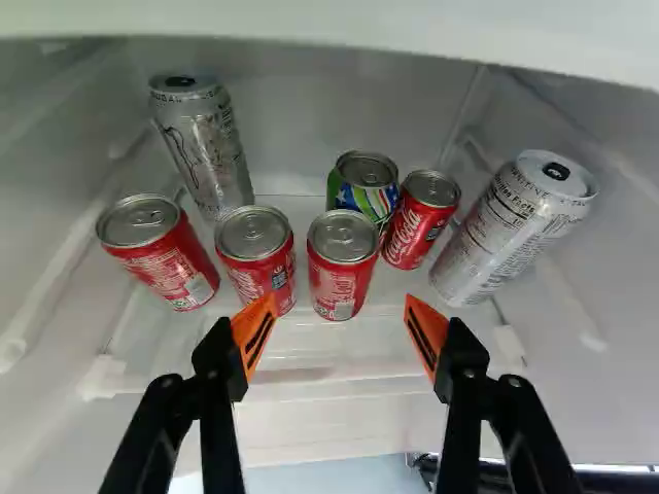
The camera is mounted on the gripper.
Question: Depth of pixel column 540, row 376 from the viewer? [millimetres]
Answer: About 225 millimetres.

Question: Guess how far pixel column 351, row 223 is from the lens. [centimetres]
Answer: About 19.3 centimetres.

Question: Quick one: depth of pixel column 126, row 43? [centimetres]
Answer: About 22.4 centimetres.

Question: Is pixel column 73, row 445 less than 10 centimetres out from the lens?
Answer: No.

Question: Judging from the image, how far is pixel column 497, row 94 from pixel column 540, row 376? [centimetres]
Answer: About 28.9 centimetres.

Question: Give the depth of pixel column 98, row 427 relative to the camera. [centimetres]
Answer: About 20.6 centimetres.

